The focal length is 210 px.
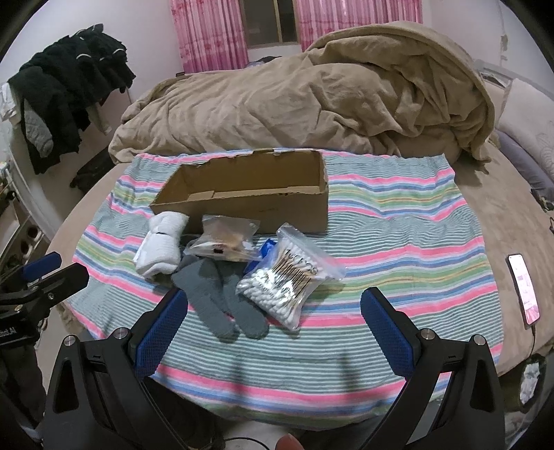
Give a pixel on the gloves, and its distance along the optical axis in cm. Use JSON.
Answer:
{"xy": [221, 301], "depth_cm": 21.2}

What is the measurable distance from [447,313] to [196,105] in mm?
745

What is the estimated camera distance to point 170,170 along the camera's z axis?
46.2 cm

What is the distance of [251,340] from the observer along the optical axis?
20.0 centimetres

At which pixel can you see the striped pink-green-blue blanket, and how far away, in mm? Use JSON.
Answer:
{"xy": [398, 242], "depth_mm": 254}

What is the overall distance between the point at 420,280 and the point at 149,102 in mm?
949

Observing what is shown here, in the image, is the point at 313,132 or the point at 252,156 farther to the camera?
the point at 313,132

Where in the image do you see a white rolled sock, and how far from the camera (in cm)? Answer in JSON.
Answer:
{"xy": [160, 244], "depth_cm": 22.7}

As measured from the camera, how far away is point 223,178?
37.2 centimetres

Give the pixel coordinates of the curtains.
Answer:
(211, 31)

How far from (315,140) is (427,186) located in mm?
250

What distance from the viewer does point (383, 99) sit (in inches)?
13.80

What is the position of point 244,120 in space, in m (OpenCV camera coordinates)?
(-0.070, -0.253, 0.459)

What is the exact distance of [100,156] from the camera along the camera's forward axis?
48.51 inches

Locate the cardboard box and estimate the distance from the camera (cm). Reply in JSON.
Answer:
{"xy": [262, 207], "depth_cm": 25.9}

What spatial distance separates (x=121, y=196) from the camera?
0.422m

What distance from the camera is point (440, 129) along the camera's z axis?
0.384 m

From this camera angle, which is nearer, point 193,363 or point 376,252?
point 193,363

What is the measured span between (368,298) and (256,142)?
0.446 meters

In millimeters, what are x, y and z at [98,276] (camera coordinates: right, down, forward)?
(-333, 93, 296)

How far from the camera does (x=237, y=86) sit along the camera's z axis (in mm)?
574

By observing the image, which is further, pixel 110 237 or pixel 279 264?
pixel 110 237
